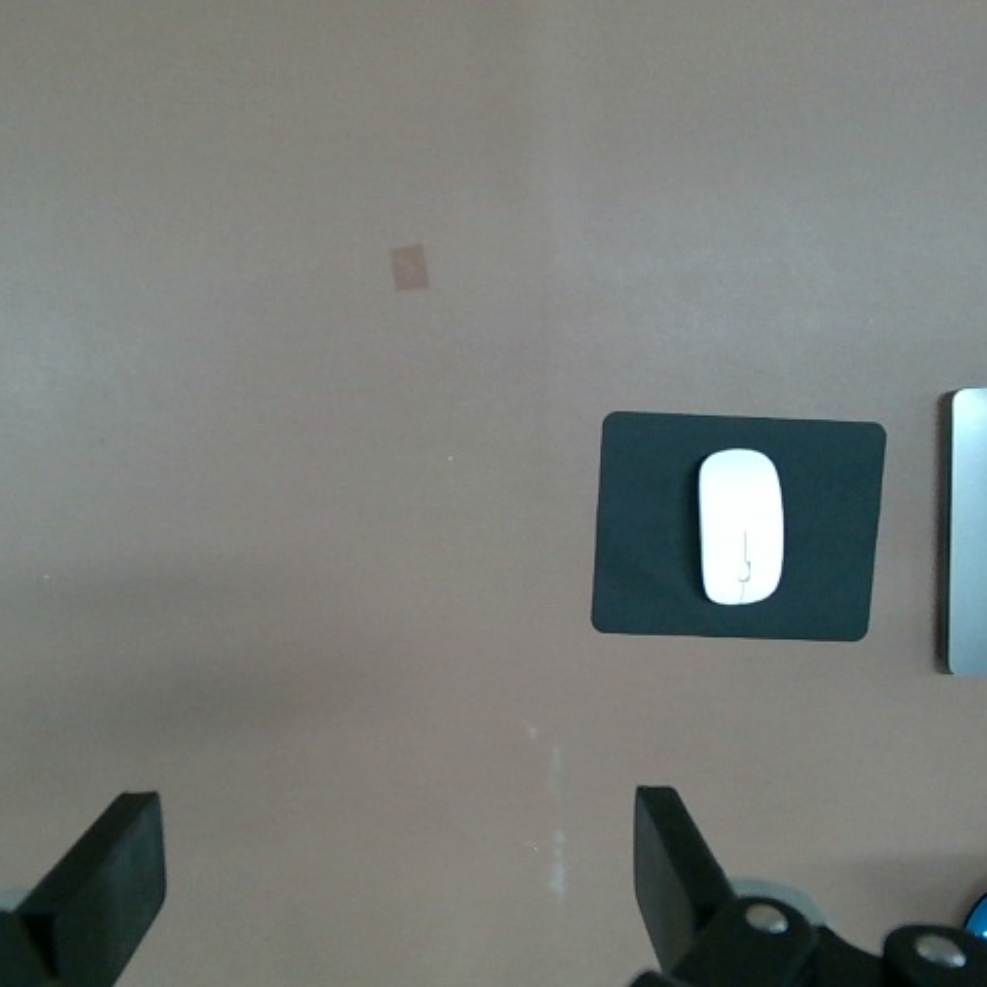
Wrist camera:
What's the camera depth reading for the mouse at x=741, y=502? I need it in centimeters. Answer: 56
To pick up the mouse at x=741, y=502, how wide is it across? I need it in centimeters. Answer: 6
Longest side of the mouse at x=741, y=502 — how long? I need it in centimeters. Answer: 11
